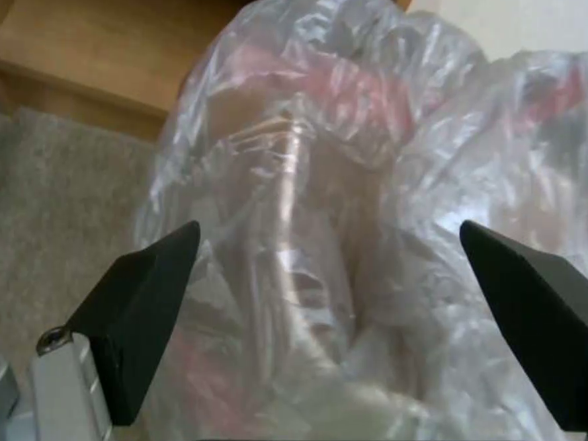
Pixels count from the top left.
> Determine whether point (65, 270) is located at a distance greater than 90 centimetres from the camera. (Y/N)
N
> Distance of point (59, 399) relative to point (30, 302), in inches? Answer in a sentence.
From point (30, 302) to point (59, 399) it is 14.4 inches.
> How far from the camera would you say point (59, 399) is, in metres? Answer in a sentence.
Looking through the camera, point (59, 399) is about 0.062 metres away.
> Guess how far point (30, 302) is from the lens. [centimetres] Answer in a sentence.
The depth of point (30, 302) is 34.3 centimetres.
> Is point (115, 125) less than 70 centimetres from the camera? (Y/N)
Y
